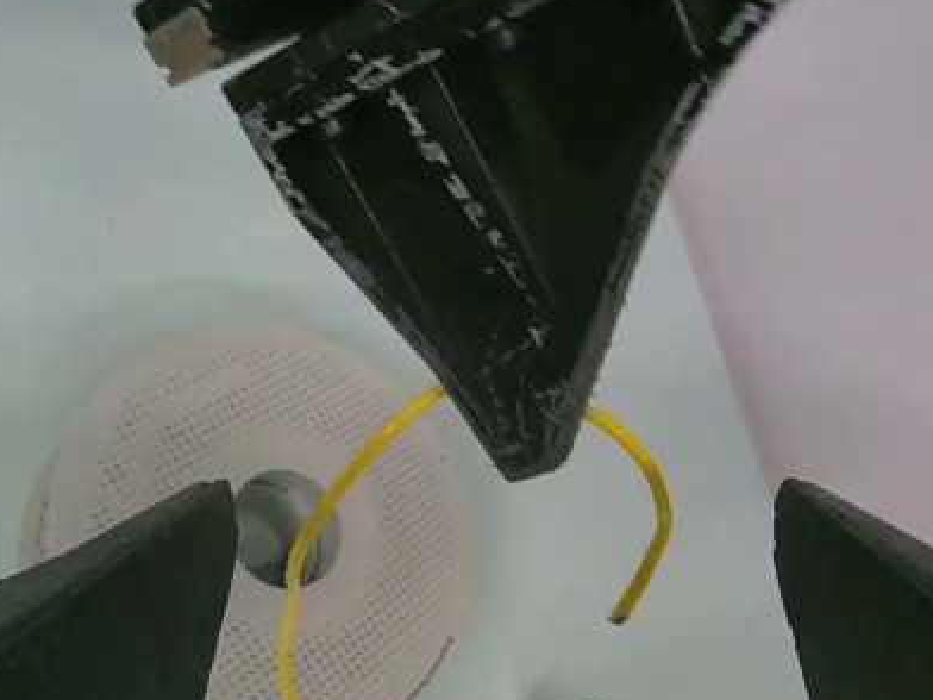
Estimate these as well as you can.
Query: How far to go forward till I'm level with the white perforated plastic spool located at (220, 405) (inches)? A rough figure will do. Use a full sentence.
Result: The remaining forward travel before the fingers are even with the white perforated plastic spool located at (220, 405) is 7in.
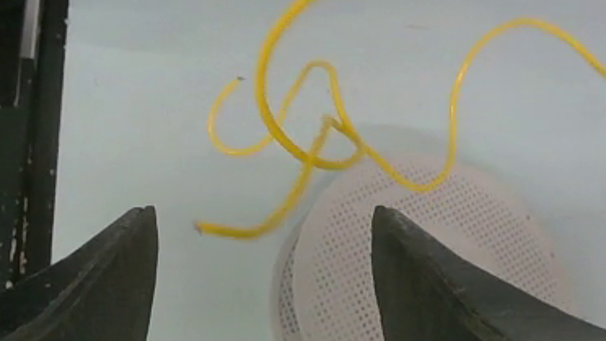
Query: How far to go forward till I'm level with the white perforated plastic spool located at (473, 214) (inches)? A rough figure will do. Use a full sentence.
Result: The remaining forward travel before the fingers are even with the white perforated plastic spool located at (473, 214) is 6in.
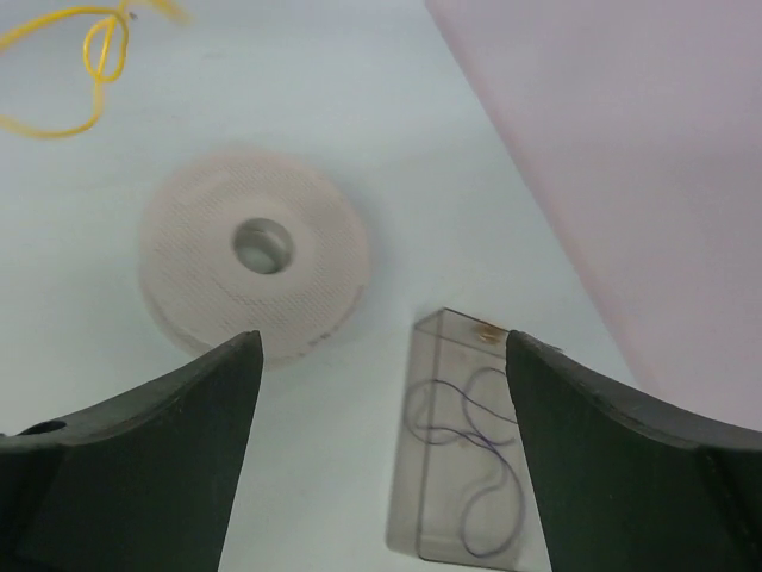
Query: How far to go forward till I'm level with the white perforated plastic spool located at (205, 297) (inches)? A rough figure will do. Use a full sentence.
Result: The remaining forward travel before the fingers are even with the white perforated plastic spool located at (205, 297) is 6in.
